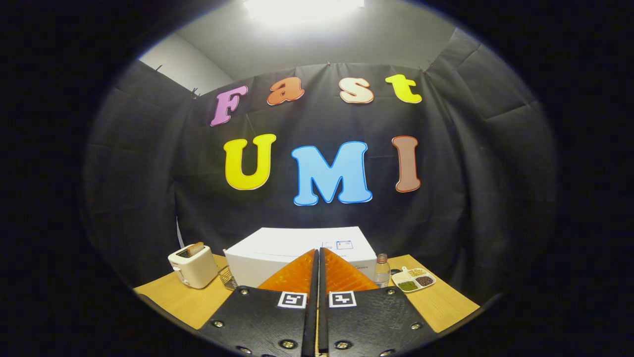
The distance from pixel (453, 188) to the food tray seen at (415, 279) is 54.8 centimetres.
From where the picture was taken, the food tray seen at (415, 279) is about 43.7 centimetres away.
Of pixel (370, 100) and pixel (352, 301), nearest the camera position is pixel (352, 301).
